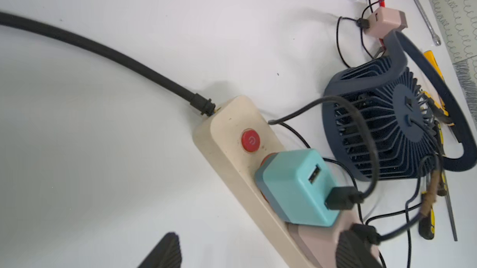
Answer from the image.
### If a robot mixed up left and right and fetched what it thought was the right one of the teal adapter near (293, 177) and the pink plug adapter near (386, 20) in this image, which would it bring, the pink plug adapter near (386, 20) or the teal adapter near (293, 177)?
The teal adapter

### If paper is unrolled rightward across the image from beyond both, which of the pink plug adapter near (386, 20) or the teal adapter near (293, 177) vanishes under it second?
The pink plug adapter

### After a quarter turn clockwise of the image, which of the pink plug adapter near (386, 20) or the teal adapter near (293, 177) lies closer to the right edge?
The pink plug adapter

